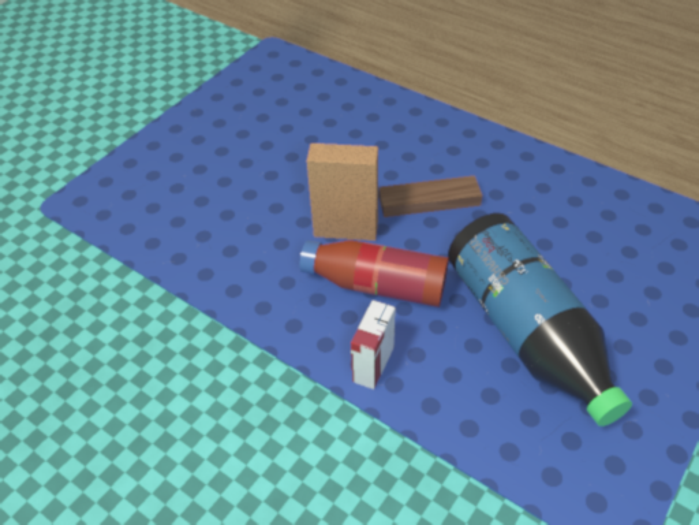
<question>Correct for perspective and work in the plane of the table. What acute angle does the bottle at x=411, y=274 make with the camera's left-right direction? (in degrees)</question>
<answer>15</answer>
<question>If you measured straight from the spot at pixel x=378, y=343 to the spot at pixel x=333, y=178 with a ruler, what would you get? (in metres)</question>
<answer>0.167</answer>
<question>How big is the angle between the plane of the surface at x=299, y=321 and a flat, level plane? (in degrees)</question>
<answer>0</answer>
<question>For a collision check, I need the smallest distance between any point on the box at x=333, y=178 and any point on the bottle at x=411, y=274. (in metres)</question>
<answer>0.028</answer>
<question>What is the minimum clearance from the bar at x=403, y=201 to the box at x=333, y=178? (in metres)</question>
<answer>0.010</answer>
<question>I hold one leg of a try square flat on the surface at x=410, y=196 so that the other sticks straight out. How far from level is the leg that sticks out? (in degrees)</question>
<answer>89</answer>
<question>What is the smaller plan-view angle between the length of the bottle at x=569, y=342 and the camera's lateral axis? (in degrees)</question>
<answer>66</answer>
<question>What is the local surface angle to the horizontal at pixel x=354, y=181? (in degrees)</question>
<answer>90</answer>
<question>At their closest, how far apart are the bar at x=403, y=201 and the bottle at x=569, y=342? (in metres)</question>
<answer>0.068</answer>
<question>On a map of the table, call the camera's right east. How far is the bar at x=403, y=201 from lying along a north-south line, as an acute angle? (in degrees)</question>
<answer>84</answer>
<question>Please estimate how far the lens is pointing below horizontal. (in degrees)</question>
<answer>49</answer>
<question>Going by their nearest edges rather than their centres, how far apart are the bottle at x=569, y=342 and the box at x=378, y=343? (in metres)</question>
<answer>0.078</answer>
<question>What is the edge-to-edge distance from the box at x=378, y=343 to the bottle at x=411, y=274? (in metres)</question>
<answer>0.038</answer>
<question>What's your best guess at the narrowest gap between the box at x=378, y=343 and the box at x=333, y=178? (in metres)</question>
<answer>0.117</answer>
